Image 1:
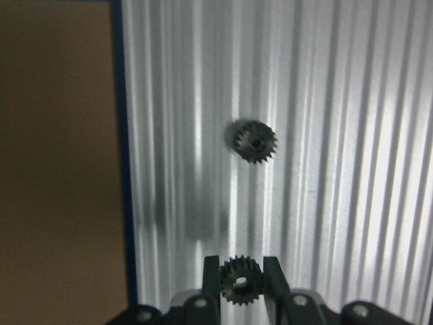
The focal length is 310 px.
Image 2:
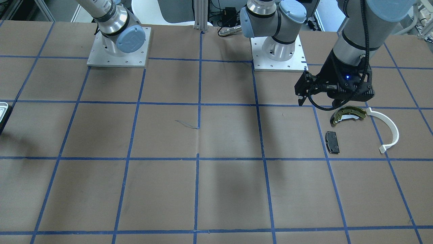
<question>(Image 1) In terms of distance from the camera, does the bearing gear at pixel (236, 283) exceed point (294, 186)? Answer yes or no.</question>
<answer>no</answer>
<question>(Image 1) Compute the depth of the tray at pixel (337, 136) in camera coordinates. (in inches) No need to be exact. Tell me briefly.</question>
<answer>From where the picture was taken, the tray at pixel (337, 136) is about 7in away.</answer>
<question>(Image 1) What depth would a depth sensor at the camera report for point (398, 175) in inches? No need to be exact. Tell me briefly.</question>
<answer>Point (398, 175) appears at a camera distance of 7in.</answer>
